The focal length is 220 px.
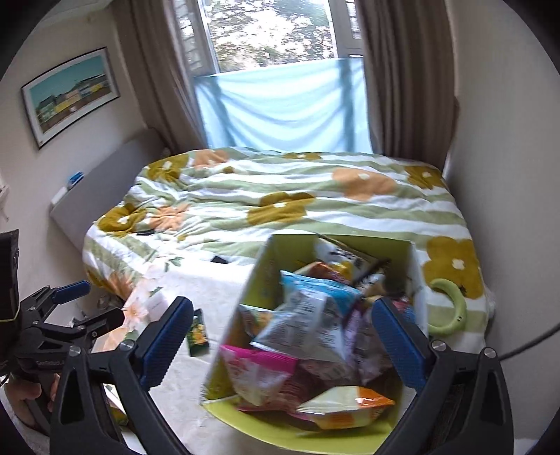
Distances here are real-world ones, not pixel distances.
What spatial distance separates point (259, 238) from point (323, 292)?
577 mm

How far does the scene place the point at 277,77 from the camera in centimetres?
116.7

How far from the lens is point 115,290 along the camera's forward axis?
0.86 meters

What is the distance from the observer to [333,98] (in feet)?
3.91

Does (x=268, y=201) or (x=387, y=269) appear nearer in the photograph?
(x=387, y=269)

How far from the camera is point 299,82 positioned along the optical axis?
1163 mm

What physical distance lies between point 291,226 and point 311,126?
3.131 ft

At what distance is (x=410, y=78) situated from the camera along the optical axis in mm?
786

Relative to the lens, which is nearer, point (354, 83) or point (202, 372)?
point (202, 372)

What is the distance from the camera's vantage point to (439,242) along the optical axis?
0.64m

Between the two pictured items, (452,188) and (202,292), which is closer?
(202,292)

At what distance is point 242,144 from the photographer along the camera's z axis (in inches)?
63.14

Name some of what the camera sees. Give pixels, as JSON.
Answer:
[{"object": "green ring toy", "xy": [452, 304]}]

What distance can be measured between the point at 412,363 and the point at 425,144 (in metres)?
1.48

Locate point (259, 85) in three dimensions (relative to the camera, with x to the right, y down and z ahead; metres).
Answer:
(-0.150, -1.082, 1.230)

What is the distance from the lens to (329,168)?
3.351ft

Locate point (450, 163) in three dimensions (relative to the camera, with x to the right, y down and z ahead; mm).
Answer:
(1054, -466, 970)

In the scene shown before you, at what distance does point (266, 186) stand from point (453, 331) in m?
0.98
